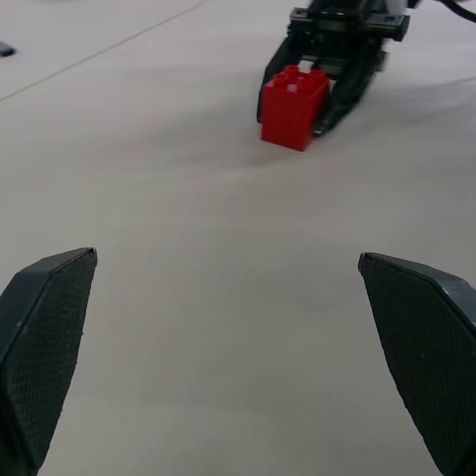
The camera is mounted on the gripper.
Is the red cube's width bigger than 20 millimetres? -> Yes.
